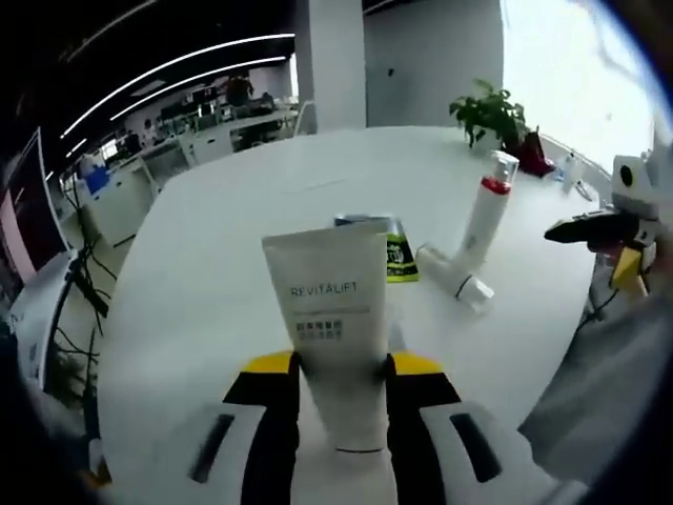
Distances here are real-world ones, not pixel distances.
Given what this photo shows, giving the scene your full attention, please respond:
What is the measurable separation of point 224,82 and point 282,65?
148.3 cm

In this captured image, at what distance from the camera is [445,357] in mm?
203

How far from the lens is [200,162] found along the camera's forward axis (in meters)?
1.76

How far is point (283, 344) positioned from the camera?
0.747 ft

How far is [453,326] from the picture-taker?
23.0cm

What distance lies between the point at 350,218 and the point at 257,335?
0.834 feet

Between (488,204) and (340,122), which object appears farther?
(340,122)

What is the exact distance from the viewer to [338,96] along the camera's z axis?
2.30 m

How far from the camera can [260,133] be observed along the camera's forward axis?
102.64 inches

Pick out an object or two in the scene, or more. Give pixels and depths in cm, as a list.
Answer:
- potted green plant [490,109]: 60.5 cm
- round white table [210,253]: 35.2 cm

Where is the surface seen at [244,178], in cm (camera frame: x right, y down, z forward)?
(-29.6, -22.7, 60.9)

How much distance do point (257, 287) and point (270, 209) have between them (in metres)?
0.21

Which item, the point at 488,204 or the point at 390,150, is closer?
the point at 488,204

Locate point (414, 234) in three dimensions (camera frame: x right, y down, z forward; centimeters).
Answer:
(12.4, -3.2, 36.3)

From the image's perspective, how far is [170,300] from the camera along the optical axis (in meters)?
0.27

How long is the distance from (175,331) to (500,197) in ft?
1.54

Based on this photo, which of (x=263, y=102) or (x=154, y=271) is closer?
(x=154, y=271)

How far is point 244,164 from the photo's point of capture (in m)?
0.72
